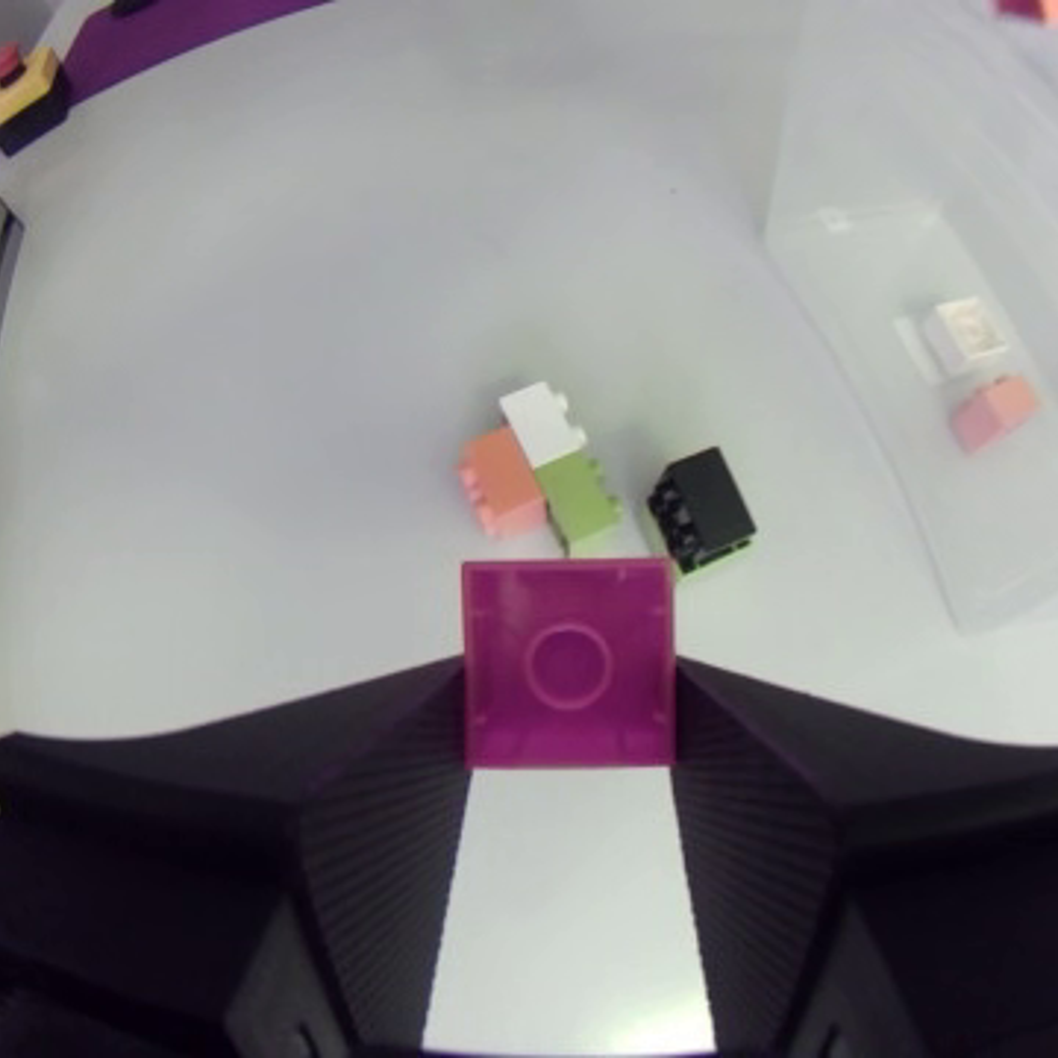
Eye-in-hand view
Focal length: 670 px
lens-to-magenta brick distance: 9.5 cm
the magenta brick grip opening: 3.0 cm
